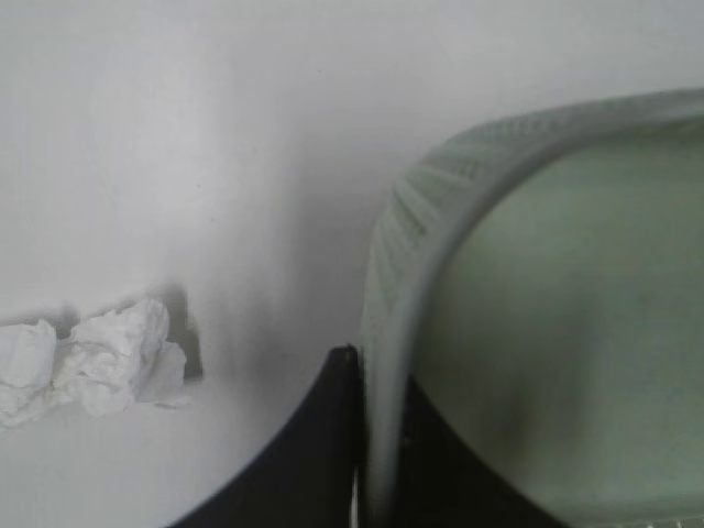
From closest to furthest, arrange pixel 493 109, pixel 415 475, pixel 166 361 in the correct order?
pixel 415 475 < pixel 166 361 < pixel 493 109

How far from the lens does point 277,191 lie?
0.686 feet

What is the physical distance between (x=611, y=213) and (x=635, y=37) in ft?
0.316

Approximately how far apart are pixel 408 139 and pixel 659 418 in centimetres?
13.3

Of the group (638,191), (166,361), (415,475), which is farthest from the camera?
(166,361)

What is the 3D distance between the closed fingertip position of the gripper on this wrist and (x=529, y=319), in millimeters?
74

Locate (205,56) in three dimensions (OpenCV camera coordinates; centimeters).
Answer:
(-5.4, -6.9, 19.6)

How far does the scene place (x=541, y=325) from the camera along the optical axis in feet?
0.565

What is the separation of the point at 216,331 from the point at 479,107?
13.7 cm

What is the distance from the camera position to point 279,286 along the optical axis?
216mm

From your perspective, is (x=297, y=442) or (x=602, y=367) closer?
(x=297, y=442)

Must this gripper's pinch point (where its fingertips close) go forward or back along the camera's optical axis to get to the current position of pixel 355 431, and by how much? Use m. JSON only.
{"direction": "back", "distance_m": 0.020}

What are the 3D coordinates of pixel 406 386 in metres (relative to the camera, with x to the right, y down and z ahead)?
(0.009, 0.025, 0.099)

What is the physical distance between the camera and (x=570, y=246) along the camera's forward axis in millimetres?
169

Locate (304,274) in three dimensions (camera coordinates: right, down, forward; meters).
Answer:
(-0.021, 0.010, 0.217)

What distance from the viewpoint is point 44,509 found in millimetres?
216

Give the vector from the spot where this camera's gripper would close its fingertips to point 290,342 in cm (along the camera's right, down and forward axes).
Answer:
(-2.9, 0.6, 10.1)

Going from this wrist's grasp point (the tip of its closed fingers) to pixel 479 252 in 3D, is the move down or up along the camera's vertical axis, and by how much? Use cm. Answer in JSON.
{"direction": "up", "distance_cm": 3.1}

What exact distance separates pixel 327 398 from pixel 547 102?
0.566ft

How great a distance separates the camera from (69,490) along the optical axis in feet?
0.711

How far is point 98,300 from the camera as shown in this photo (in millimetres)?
205

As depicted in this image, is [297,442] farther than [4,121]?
No

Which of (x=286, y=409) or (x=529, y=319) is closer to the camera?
(x=529, y=319)

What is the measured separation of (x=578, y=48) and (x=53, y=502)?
276 mm

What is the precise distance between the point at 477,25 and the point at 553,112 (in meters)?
0.045

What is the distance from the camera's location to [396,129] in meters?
0.212

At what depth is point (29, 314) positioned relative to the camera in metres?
0.201
